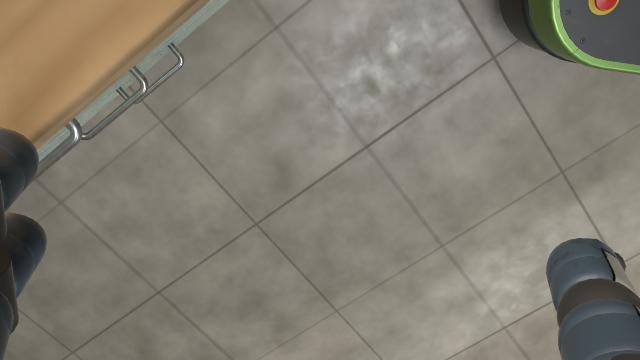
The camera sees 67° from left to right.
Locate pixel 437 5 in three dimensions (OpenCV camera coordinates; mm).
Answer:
(242, -359, 988)

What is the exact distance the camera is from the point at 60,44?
14.0cm

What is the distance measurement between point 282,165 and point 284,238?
0.197 m

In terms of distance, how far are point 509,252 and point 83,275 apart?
1.096 meters

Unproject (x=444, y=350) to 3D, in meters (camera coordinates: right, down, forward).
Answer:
(0.351, 0.481, 1.354)

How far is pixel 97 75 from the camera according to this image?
0.472ft

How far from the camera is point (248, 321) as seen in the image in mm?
1303

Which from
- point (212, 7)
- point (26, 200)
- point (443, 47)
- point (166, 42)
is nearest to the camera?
point (166, 42)

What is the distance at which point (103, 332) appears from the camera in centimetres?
131.0

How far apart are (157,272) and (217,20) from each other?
0.651 m

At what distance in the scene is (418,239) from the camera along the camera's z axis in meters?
1.209

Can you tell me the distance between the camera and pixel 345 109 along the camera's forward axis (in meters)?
1.072

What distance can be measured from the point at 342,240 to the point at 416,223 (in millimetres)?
189

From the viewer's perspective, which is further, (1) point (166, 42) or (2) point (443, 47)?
(2) point (443, 47)

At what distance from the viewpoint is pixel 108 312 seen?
1284 millimetres

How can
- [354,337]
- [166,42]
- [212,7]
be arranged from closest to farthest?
[166,42] → [212,7] → [354,337]

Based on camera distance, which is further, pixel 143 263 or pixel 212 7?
pixel 143 263

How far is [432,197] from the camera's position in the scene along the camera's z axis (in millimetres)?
1162

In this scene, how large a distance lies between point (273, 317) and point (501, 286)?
0.613 meters

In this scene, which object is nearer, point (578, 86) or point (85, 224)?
point (578, 86)

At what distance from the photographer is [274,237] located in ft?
3.937

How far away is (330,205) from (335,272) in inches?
7.66

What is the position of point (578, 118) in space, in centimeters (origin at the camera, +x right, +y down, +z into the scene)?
(58.7, -14.0, 108.9)
